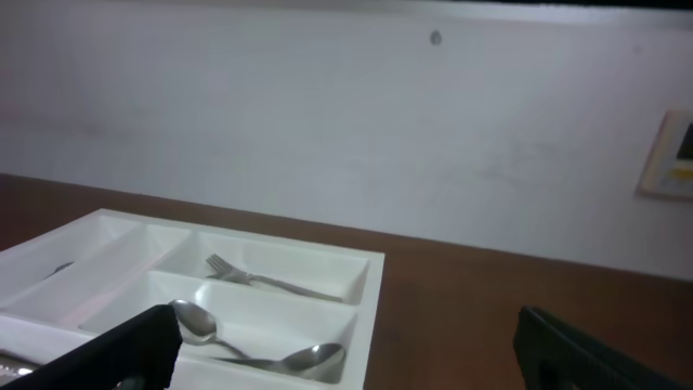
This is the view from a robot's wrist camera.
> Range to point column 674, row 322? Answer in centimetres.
47 cm.
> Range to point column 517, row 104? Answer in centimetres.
56 cm.
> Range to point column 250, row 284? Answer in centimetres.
46 cm.
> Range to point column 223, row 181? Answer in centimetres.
69 cm.
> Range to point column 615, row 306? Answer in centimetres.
49 cm.
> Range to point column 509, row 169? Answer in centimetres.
59 cm.
